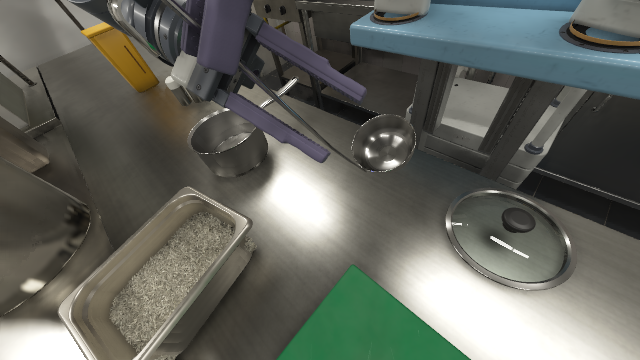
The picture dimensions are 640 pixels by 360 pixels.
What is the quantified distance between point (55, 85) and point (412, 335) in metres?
1.974

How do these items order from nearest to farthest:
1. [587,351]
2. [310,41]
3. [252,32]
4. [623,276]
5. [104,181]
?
[252,32], [587,351], [623,276], [104,181], [310,41]

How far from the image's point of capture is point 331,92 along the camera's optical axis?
199.3cm

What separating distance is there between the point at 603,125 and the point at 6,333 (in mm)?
1926

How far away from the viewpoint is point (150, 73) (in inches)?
38.62

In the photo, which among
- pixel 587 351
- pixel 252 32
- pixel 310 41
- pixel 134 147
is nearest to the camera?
pixel 252 32

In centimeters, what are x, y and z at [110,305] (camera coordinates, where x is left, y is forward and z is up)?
(35.0, 37.9, -20.9)

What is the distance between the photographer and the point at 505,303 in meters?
0.328

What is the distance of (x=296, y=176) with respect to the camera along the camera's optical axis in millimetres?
545

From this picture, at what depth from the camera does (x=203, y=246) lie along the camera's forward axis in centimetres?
42.5

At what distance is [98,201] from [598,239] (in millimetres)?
1061

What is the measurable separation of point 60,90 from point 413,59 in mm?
2339

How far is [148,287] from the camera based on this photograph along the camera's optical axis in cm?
38.7

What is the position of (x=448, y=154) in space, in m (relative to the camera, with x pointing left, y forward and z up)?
(-0.579, 1.023, 0.115)

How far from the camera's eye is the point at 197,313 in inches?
13.84

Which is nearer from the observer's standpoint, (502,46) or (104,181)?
(502,46)

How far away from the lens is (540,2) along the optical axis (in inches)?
17.40

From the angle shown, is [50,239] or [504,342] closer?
[504,342]

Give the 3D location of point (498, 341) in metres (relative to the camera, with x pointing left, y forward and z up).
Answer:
(-0.239, 0.304, -0.216)

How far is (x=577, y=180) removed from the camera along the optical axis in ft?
3.683

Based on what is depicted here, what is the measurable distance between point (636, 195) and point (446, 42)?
1332mm

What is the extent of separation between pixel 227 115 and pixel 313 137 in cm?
24.5

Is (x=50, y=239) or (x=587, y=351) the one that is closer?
(x=587, y=351)
